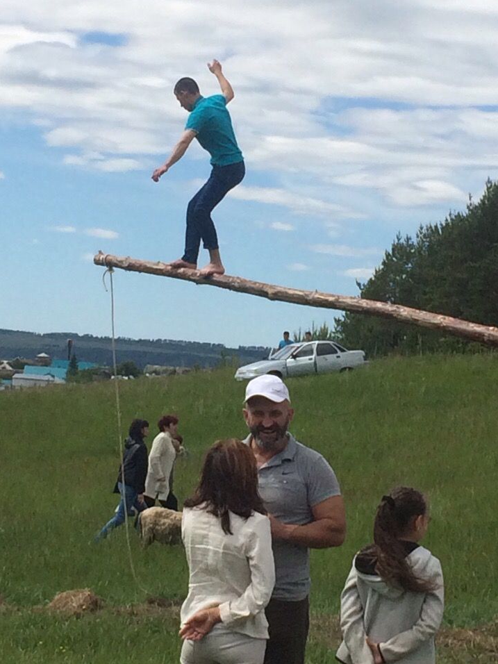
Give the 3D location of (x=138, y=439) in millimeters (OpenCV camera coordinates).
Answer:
(-1322, 1284, 15109)

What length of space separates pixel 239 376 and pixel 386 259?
43.2 m

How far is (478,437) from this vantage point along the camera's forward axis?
24704mm

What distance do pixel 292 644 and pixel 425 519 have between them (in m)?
0.77

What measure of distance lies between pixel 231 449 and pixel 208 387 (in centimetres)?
2862

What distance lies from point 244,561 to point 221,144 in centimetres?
423

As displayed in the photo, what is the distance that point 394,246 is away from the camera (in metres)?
79.2

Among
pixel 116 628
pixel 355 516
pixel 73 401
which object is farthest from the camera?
pixel 73 401

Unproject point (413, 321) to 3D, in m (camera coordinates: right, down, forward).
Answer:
(0.84, -0.06, 6.47)

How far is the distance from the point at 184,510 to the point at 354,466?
18.1 metres

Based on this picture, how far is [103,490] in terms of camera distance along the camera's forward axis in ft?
70.1

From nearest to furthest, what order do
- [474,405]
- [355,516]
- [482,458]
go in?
[355,516] < [482,458] < [474,405]

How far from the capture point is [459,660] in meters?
9.70

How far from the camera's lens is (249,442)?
17.8 feet

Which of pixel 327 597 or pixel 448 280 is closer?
pixel 327 597

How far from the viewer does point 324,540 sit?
5184mm

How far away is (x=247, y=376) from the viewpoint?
3562 cm

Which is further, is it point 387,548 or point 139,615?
point 139,615

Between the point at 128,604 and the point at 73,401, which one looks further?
the point at 73,401

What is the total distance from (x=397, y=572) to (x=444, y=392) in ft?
83.5

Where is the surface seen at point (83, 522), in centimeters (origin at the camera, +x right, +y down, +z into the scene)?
(-236, 271, 1794)

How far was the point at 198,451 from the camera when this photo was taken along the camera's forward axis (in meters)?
25.7

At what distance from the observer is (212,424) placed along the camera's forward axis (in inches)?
1132
